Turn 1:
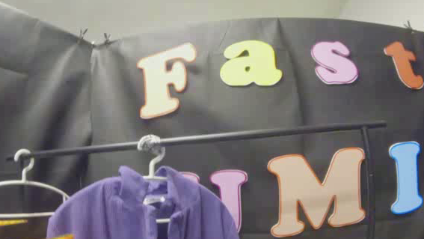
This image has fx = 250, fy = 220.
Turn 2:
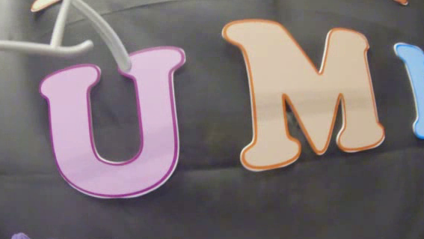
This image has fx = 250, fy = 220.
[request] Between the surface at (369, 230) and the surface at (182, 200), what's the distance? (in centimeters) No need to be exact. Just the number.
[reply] 42
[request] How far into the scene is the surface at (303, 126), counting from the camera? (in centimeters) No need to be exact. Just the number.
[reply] 41
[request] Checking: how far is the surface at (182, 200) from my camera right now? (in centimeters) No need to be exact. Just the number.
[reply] 38
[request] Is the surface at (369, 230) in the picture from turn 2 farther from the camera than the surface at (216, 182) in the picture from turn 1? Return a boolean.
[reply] false
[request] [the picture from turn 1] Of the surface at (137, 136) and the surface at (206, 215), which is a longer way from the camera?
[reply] surface at (137, 136)
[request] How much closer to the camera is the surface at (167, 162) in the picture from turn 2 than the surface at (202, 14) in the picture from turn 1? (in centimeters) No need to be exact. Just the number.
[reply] 128
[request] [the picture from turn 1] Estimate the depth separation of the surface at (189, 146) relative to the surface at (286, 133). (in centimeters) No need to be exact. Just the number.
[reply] 37
